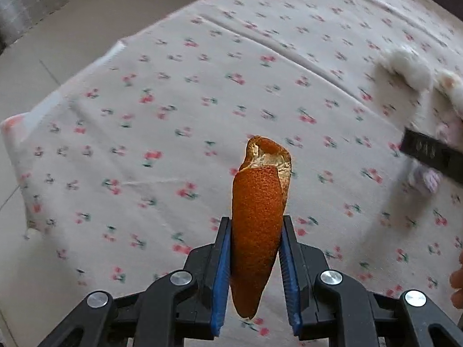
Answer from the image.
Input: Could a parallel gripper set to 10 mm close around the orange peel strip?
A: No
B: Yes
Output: A
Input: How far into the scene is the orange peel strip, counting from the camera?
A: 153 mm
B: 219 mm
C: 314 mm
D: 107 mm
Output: D
